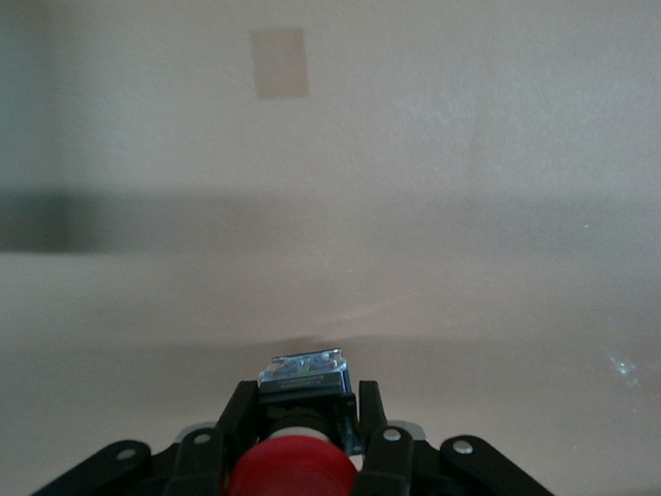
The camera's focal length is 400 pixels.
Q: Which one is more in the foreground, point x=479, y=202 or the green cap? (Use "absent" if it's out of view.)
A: absent
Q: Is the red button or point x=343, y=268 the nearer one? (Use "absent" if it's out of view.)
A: The red button
